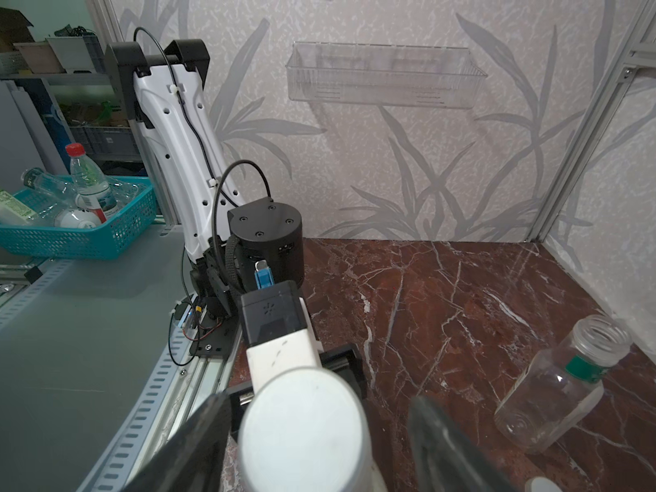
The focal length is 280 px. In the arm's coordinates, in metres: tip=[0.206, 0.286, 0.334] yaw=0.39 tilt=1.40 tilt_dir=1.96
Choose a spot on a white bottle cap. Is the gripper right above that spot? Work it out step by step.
White bottle cap: pixel (303, 430)
Going straight down, the gripper lands at: (318, 406)
Offset right in the picture ≈ -0.005 m
Offset up in the picture ≈ -0.011 m
Picture right, in the arm's axes = (cos(yaw), sin(yaw)) = (cos(0.39), sin(0.39)) = (0.925, 0.380)
Picture up, in the arm's axes = (-sin(yaw), cos(yaw)) = (-0.380, 0.925)
Move = offset right * picture right + offset up * picture up = -0.005 * (0.925, 0.380) + (-0.011) * (-0.380, 0.925) = (0.000, -0.012) m
Goal = tip + move = (0.206, 0.286) + (0.000, -0.012) = (0.206, 0.274) m
Length of the move = sqrt(0.000^2 + (-0.012)^2) = 0.012 m
Lined up (within 0.02 m)? 0.012 < 0.02, so yes
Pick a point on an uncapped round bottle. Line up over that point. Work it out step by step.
Uncapped round bottle: pixel (558, 391)
Going straight down, the gripper lands at: (318, 406)
Offset right in the picture ≈ 0.266 m
Offset up in the picture ≈ 0.115 m
Picture right, in the arm's axes = (cos(yaw), sin(yaw)) = (cos(0.39), sin(0.39)) = (0.925, 0.380)
Picture up, in the arm's axes = (-sin(yaw), cos(yaw)) = (-0.380, 0.925)
Move = offset right * picture right + offset up * picture up = 0.266 * (0.925, 0.380) + 0.115 * (-0.380, 0.925) = (0.202, 0.207) m
Goal = tip + move = (0.206, 0.286) + (0.202, 0.207) = (0.408, 0.493) m
Length of the move = sqrt(0.202^2 + 0.207^2) = 0.289 m
Lined up before moving (within 0.02 m)? 0.289 >= 0.02, so no
